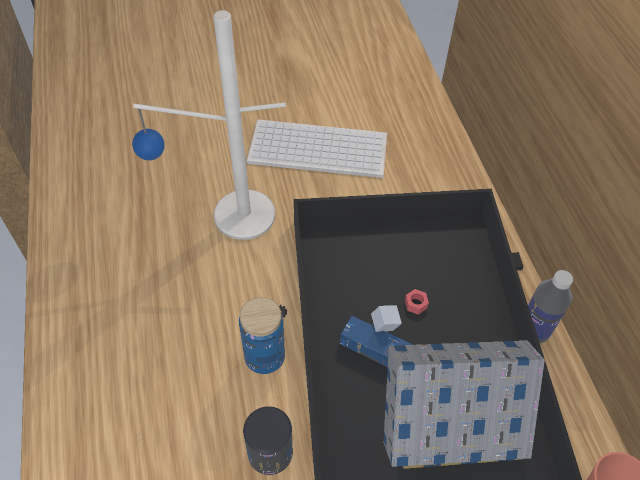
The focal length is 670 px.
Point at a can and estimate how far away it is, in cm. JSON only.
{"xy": [268, 440], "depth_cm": 100.4}
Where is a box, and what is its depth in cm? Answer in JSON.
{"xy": [461, 402], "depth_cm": 97.4}
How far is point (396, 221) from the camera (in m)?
1.39
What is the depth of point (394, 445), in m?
0.98
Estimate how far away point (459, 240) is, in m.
1.36
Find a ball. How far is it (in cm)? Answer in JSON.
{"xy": [148, 144], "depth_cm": 118.1}
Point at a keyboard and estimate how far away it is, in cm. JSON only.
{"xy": [318, 148], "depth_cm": 149.0}
